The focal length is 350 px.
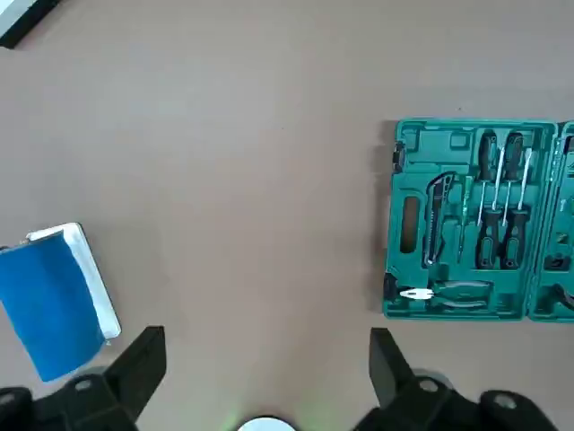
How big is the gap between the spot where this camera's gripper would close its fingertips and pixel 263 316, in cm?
54.5

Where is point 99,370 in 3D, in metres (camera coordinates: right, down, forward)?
(-0.398, 0.315, 0.725)

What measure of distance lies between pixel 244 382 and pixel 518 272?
1.854ft

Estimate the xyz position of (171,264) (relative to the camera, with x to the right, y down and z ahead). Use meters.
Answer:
(-0.223, 0.084, 0.665)

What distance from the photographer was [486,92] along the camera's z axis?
0.573m

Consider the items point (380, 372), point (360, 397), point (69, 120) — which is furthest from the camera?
point (360, 397)

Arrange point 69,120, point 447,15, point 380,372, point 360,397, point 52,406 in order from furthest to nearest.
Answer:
point 360,397
point 69,120
point 447,15
point 380,372
point 52,406

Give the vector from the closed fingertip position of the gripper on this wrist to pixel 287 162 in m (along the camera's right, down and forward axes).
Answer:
(0.006, -0.153, 0.456)

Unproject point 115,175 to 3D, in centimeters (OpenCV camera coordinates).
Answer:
(-31.5, -8.2, 63.0)

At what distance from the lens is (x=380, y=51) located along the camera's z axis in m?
0.566

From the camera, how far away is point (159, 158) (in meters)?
0.620

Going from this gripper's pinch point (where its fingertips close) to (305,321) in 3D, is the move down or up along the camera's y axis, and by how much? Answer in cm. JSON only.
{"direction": "down", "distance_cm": 14.7}

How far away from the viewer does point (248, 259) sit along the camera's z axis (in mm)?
656

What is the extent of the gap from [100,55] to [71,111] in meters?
0.112

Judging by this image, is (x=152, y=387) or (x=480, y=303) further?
(x=480, y=303)

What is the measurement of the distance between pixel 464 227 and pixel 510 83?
0.248 meters

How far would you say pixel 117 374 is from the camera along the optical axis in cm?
10.7

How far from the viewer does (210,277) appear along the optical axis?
0.668 metres

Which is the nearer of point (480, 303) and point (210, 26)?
point (210, 26)

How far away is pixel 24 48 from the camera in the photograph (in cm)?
58.7

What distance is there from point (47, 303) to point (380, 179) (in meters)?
0.597

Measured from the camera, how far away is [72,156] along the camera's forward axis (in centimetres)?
62.6

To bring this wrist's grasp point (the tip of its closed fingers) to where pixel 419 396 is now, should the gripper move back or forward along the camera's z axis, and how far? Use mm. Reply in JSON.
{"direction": "back", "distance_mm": 64}

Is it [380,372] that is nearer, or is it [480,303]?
[380,372]

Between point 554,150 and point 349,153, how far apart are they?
0.331 m

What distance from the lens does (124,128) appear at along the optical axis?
0.611 m

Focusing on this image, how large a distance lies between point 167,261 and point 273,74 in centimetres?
39.3
